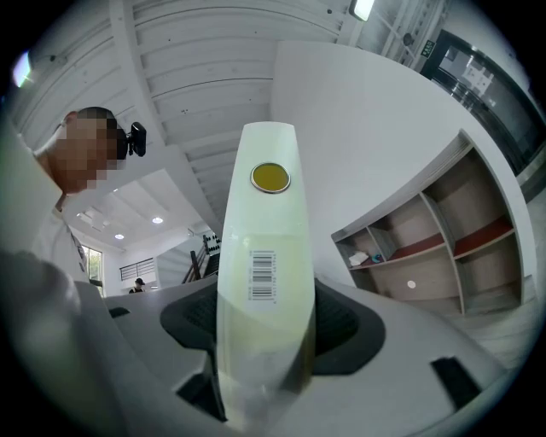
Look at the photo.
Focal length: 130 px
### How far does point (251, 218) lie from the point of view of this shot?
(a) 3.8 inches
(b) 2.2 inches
(a) 3.8 inches

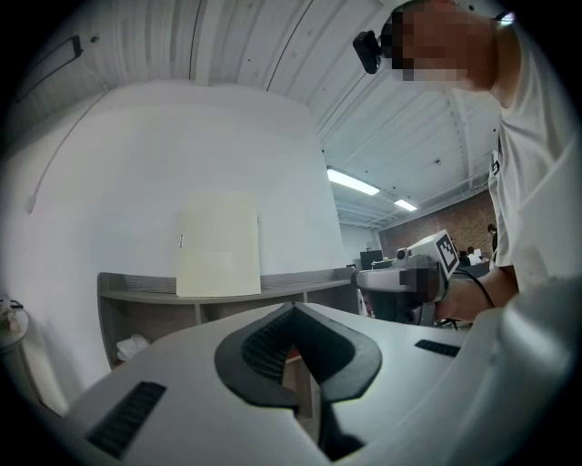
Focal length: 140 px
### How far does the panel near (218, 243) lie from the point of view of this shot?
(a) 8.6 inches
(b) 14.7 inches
(b) 14.7 inches

